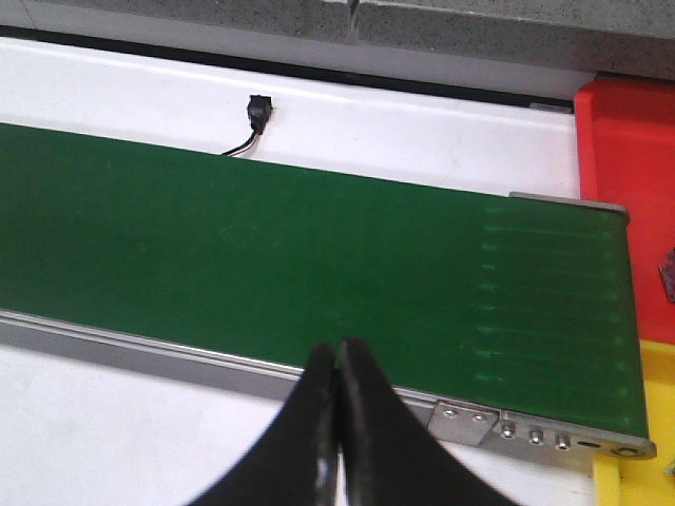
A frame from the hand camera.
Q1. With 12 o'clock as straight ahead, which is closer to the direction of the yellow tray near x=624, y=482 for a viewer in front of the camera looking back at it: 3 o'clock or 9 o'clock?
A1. 9 o'clock

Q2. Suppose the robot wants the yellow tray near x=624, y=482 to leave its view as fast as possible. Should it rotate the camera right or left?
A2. Left

